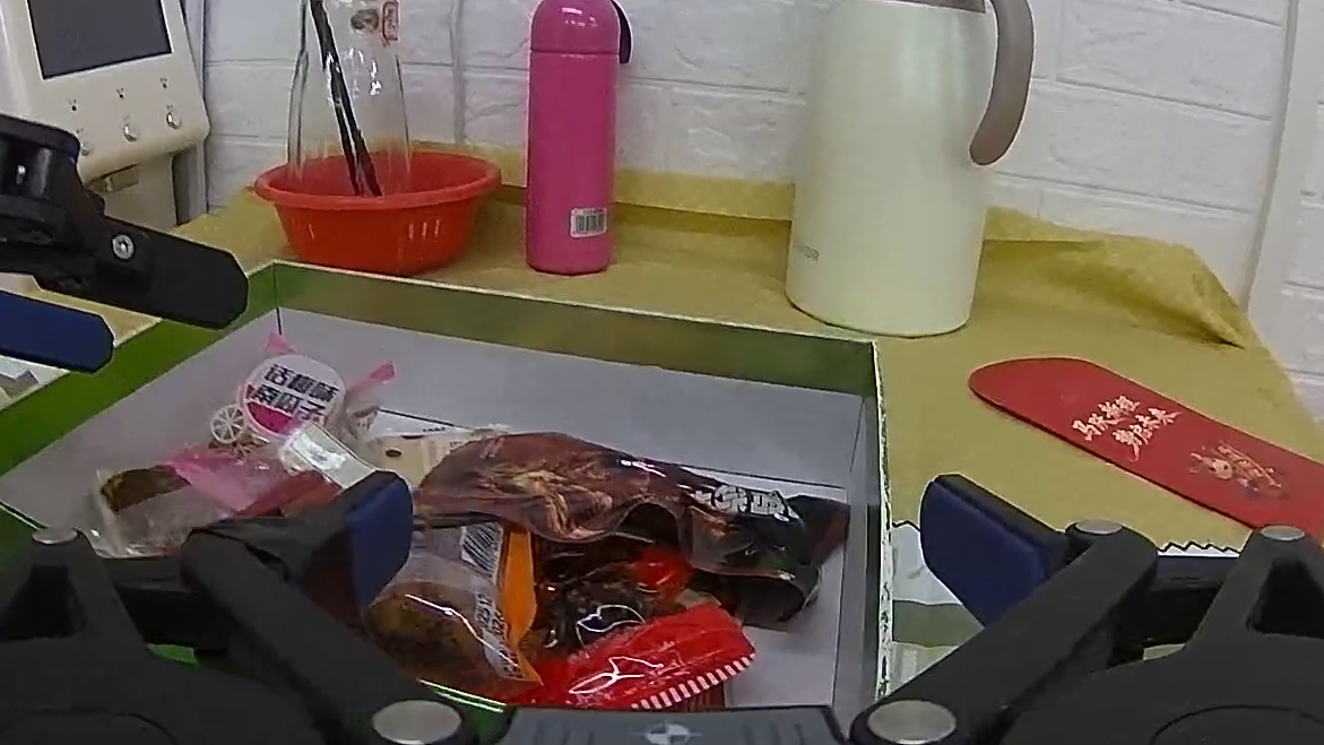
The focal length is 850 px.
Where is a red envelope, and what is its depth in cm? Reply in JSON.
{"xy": [1109, 416], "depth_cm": 40.2}
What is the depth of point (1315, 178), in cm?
52.0
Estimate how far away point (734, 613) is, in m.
0.23
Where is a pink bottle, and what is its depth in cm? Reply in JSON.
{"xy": [576, 34], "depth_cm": 55.1}
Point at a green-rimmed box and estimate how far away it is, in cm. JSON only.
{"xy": [764, 406], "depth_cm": 33.1}
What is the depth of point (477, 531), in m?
0.22
